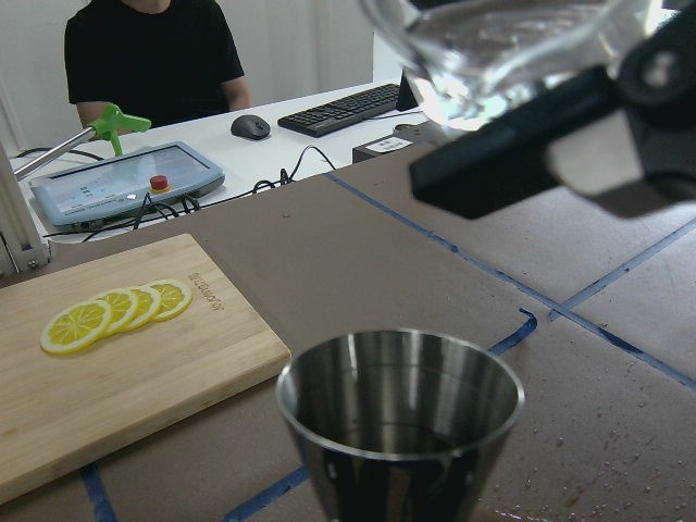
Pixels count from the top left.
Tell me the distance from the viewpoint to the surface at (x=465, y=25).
about 89 mm

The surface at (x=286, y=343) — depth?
about 438 mm

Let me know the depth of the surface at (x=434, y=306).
about 479 mm

